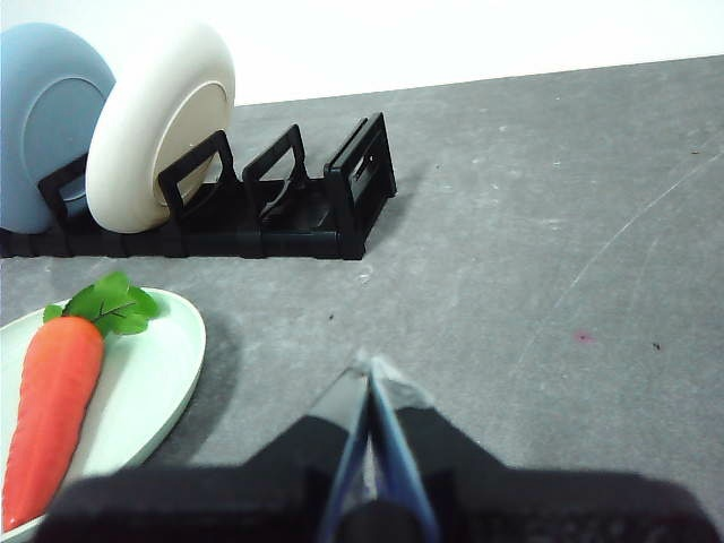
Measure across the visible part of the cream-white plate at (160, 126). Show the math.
Physical span ≈ 17.8 cm
Edge pixels: (95, 218), (216, 32)
Span in the image = √((216 - 95)² + (218 - 32)²) = 222 px
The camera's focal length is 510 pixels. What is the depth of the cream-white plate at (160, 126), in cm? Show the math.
Distance from the camera = focal length · physical span / span in the image = 510 · 17.8 / 222 = 40.9 cm
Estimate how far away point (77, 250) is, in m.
0.50
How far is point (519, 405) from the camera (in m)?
0.26
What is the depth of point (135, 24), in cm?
79.4
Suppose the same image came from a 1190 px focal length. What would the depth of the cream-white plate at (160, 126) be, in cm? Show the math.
Distance from the camera = focal length · physical span / span in the image = 1190 · 17.8 / 222 = 95.4 cm
